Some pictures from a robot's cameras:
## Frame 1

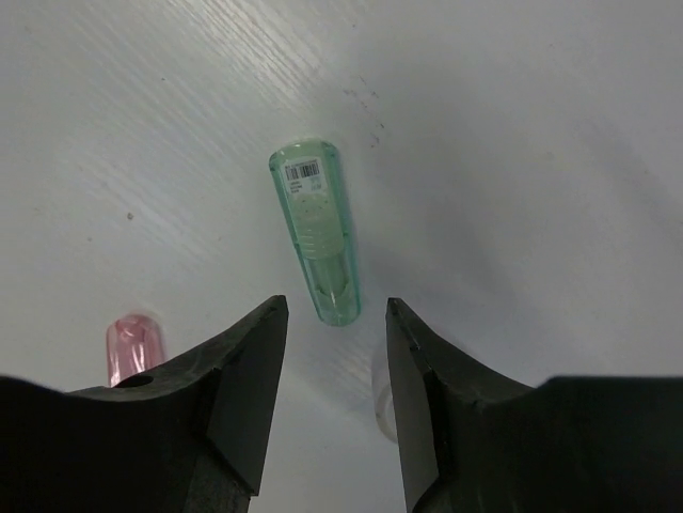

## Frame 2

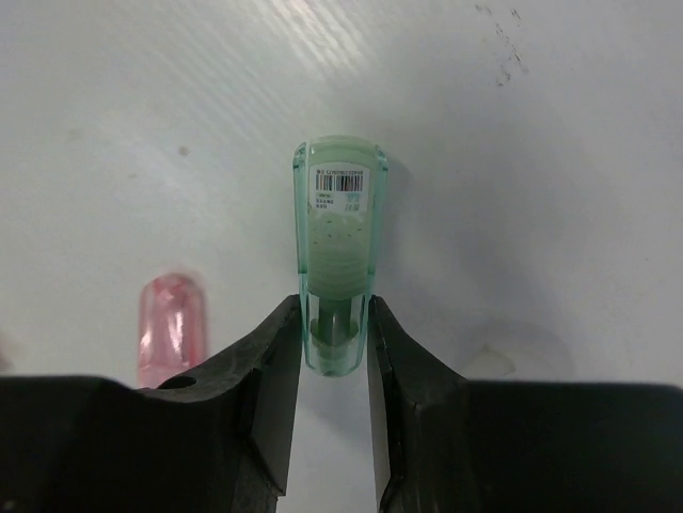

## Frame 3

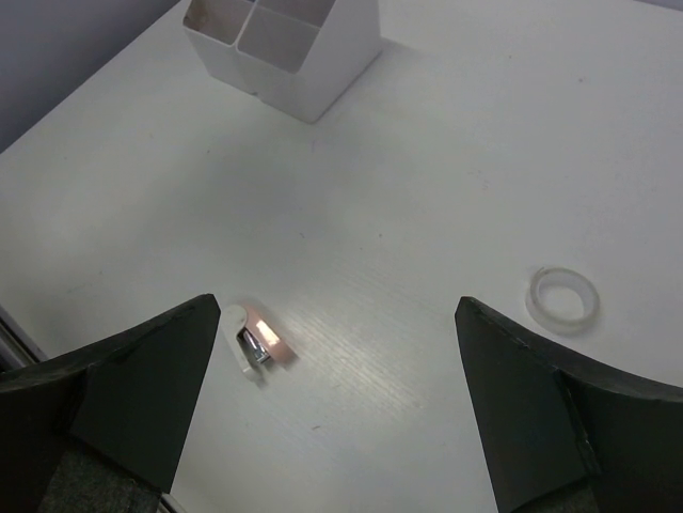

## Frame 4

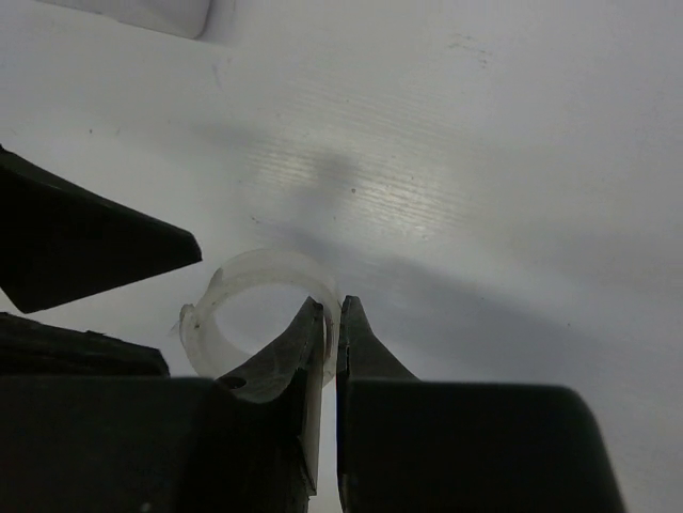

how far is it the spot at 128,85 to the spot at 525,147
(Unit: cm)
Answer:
Approximately 30.1 cm.
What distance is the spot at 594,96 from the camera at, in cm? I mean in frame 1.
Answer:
Approximately 17.2 cm.
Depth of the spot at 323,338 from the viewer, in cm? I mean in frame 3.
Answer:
Approximately 36.3 cm.
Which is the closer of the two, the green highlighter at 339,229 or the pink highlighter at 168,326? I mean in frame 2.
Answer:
The green highlighter.
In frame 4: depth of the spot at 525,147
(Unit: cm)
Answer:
Approximately 25.2 cm.
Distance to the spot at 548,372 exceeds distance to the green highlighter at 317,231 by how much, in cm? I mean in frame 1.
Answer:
Approximately 4.3 cm.
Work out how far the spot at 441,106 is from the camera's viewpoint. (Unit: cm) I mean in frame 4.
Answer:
Approximately 26.4 cm.
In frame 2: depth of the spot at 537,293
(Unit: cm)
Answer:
Approximately 16.1 cm.
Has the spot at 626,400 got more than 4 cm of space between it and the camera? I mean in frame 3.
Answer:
Yes.
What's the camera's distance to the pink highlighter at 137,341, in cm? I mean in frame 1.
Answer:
Approximately 20.1 cm.
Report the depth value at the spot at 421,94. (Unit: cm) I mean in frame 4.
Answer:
Approximately 26.7 cm.
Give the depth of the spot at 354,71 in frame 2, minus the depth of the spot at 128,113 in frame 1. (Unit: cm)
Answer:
-3.3 cm.
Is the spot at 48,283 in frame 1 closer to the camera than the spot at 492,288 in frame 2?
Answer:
No.
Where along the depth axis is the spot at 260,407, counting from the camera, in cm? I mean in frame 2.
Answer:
Approximately 7.6 cm.
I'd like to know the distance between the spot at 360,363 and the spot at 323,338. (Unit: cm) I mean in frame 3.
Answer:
Approximately 4.0 cm.
